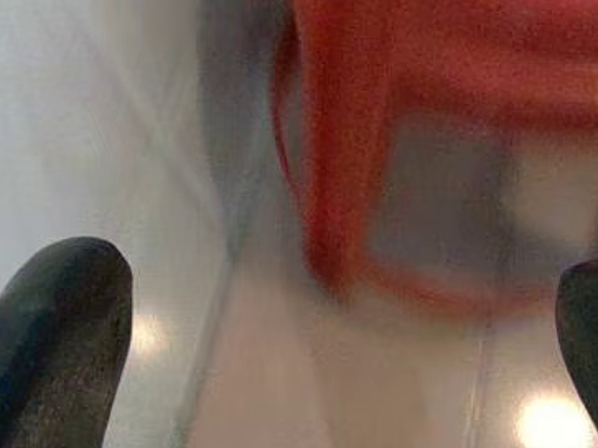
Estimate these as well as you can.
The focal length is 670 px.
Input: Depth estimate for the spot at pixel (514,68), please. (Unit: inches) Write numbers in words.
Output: twelve inches
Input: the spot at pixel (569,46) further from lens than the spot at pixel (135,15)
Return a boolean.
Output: false
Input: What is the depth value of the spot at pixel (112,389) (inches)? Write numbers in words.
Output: four inches
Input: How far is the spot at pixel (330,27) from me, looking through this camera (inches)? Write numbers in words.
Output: fourteen inches
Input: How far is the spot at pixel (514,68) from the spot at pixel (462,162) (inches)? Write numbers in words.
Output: twenty inches
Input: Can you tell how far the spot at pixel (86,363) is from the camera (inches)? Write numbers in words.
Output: three inches
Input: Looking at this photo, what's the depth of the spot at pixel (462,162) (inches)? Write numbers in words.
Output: thirty-two inches
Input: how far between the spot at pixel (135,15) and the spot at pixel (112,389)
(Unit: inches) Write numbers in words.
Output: fourteen inches
